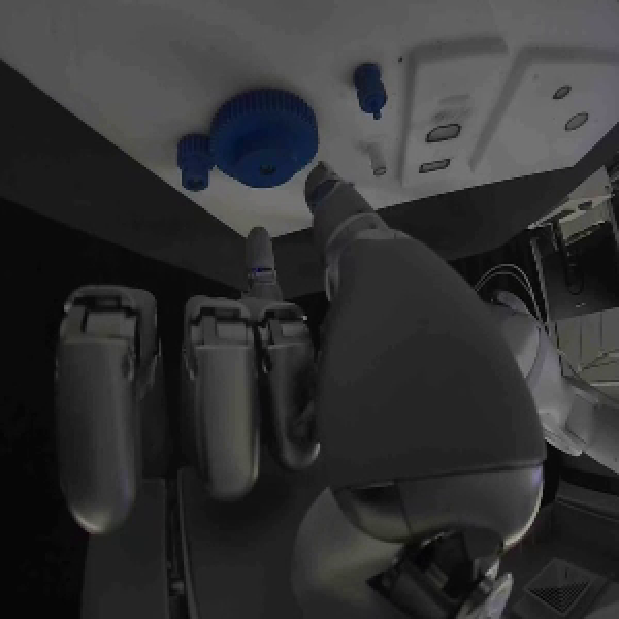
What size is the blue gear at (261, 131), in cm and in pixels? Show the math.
True size ≈ 4.7 cm
Edges: (254, 88), (270, 186)
Size in pixels = √((270 − 254)² + (186 − 88)²) = 99 px
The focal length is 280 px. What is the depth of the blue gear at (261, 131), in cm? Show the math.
Depth = focal length × true size / size in pixels = 280 × 4.7 / 99 = 13.3 cm
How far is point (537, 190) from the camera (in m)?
0.29
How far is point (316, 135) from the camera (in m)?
0.14
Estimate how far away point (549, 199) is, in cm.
33.2
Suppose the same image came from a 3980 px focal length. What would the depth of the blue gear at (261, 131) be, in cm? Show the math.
Depth = focal length × true size / size in pixels = 3980 × 4.7 / 99 = 188.9 cm
